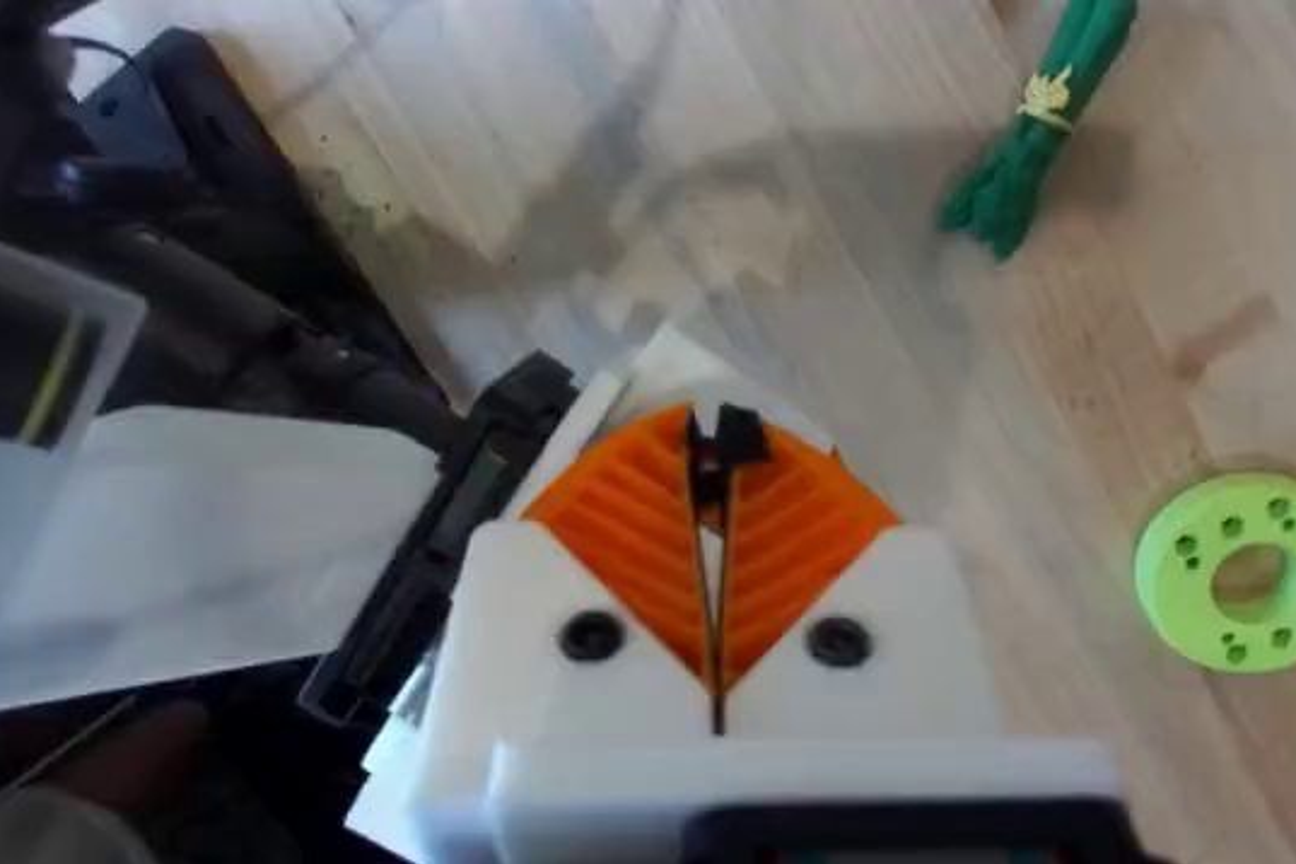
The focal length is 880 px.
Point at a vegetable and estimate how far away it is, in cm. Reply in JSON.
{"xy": [1036, 126], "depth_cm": 34.7}
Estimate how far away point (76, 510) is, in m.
0.15
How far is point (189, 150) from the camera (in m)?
0.41
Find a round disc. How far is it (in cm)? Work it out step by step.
Pixel: (1251, 570)
Edges: (1252, 474), (1252, 672)
Apparent span = 672 - 474 = 198 px
Real span ~ 8.9 cm
Depth = focal length * real span / apparent span = 880 * 8.9 / 198 = 39.6 cm
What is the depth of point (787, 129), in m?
0.38
